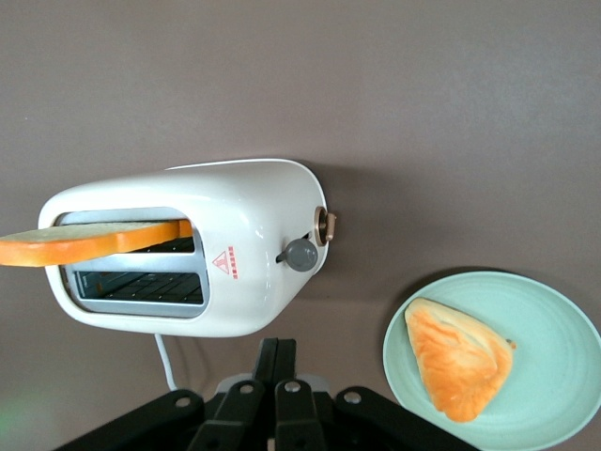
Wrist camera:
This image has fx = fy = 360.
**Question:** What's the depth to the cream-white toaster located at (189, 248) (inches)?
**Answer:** 11.0 inches

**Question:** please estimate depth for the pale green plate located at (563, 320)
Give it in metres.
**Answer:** 0.334 metres

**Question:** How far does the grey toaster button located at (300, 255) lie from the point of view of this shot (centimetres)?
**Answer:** 25.6 centimetres

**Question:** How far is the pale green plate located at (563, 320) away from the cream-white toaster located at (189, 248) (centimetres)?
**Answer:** 34.2 centimetres

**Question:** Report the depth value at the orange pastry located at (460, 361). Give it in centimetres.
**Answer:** 33.5 centimetres

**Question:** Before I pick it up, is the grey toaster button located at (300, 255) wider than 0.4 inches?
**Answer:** Yes

